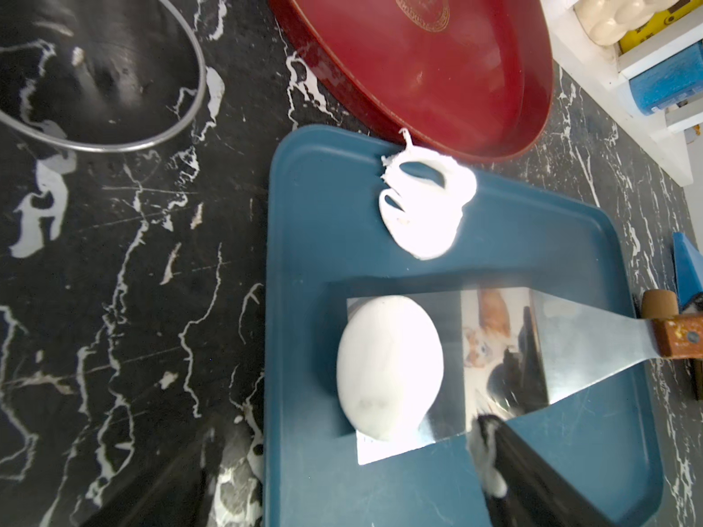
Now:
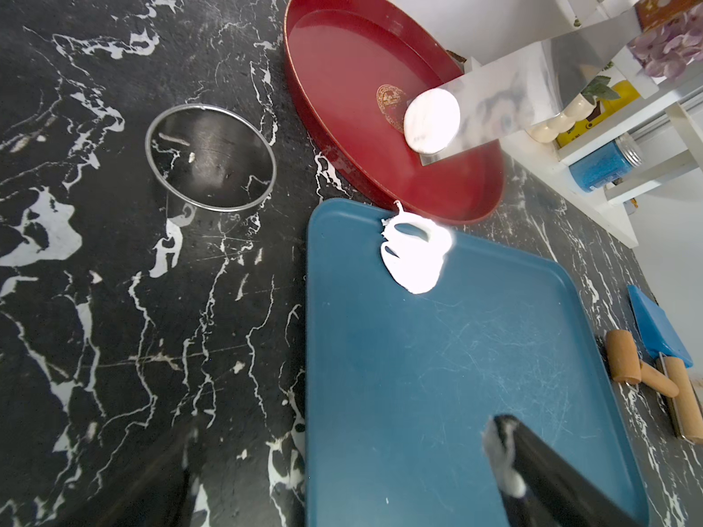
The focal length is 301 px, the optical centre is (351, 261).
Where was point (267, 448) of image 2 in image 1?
[214, 481]
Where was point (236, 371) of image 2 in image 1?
[164, 386]
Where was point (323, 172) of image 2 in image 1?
[299, 83]
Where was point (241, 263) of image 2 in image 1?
[169, 227]
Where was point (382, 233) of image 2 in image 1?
[382, 176]
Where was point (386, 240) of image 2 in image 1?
[387, 187]
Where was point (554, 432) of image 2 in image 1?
[575, 415]
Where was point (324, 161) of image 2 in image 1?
[300, 66]
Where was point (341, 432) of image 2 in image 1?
[315, 450]
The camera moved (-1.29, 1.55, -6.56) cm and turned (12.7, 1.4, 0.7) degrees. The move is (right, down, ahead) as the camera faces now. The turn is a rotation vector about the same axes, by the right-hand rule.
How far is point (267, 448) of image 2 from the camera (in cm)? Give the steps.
Match in image 1: (214, 481)
Lens distortion: small, but non-square pixels can throw off triangulation
Depth by eye: about 16.8 cm
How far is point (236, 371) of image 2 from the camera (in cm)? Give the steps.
Match in image 1: (164, 386)
Lens distortion: small, but non-square pixels can throw off triangulation
Depth by eye: about 17.4 cm
